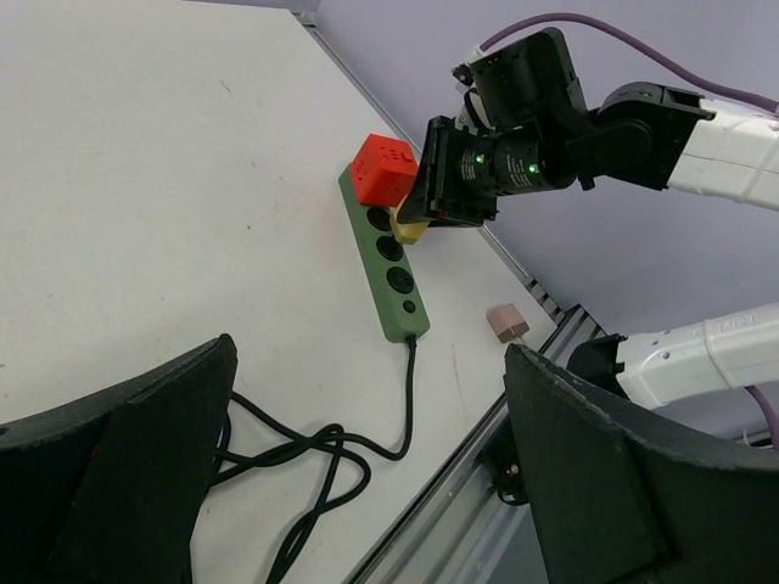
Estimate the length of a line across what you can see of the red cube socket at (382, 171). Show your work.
True span ≈ 8.1 cm
Edges: (375, 205), (390, 138)
Apparent span = √((390 - 375)² + (205 - 138)²) = 69 px
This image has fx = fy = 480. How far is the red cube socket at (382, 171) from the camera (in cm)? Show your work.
Depth = focal length · true span / apparent span = 480 · 8.1 / 69 = 56.3 cm
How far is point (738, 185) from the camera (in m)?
0.33
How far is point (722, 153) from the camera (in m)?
0.33
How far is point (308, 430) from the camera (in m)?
0.43
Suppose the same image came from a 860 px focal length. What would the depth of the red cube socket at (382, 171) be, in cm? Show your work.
Depth = focal length · true span / apparent span = 860 · 8.1 / 69 = 101.0 cm
